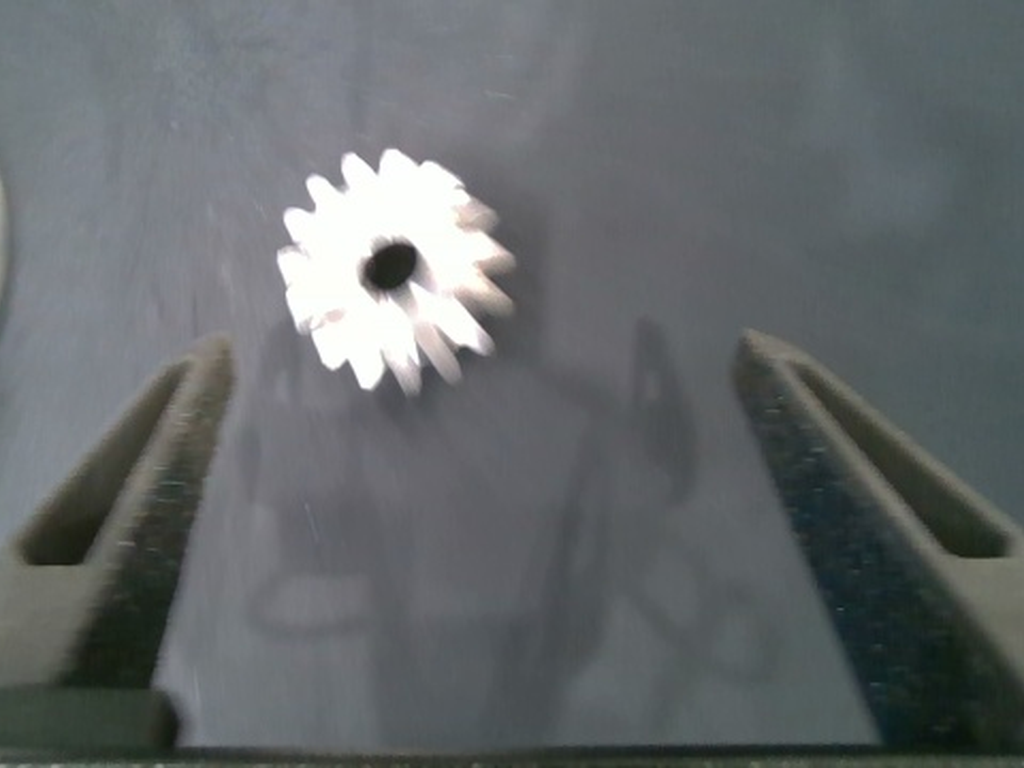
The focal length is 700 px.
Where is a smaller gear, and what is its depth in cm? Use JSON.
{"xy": [359, 308], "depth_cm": 15.9}
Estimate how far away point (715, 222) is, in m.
0.18
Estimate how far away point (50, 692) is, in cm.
6.5
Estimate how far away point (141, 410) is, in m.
0.10
